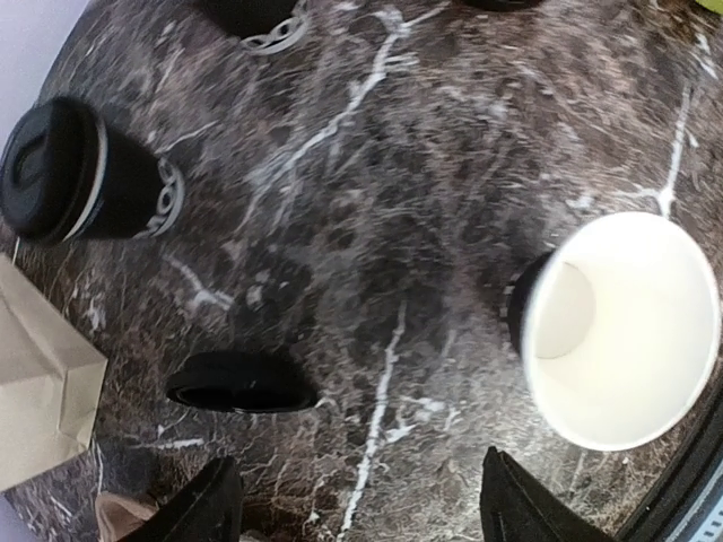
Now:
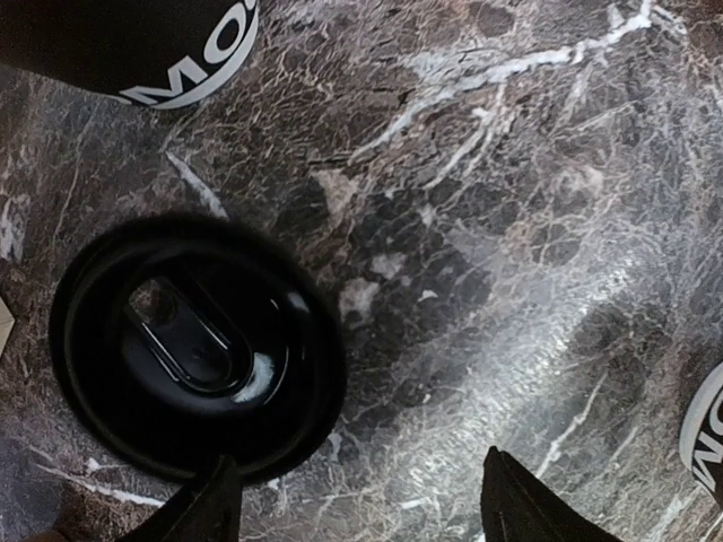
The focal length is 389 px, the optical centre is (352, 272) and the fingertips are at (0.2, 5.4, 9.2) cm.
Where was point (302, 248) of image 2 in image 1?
[227, 280]
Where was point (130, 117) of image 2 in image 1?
[142, 243]
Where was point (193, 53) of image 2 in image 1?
[154, 212]
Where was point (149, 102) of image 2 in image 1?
[146, 236]
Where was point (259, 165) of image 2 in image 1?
[201, 248]
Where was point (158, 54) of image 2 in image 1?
[140, 219]
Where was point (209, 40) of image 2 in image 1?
[158, 204]
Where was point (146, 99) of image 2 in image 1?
[144, 236]
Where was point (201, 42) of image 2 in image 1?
[155, 208]
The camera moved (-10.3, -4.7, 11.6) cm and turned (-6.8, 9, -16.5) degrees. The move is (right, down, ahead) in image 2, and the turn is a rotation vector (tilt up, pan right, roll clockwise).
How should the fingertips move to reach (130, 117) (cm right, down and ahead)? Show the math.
Same point in image 1: (142, 243)
Lens distortion: too large to triangulate
Estimated depth ≈ 12.1 cm
Right of the camera ≈ -8.3 cm
Down from the camera ≈ -5.8 cm
From the fingertips = (right, down, depth) − fingertips = (-8.3, -5.8, 12.1) − (0.2, 5.4, 9.2) = (-8.5, -11.2, 2.9) cm
Between the fingers? no
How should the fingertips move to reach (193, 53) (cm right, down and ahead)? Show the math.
Same point in image 1: (154, 212)
Lens distortion: too large to triangulate
Estimated depth ≈ 8.8 cm
Right of the camera ≈ -4.3 cm
Down from the camera ≈ -6.0 cm
From the fingertips = (right, down, depth) − fingertips = (-4.3, -6.0, 8.8) − (0.2, 5.4, 9.2) = (-4.5, -11.4, -0.4) cm
Between the fingers? no
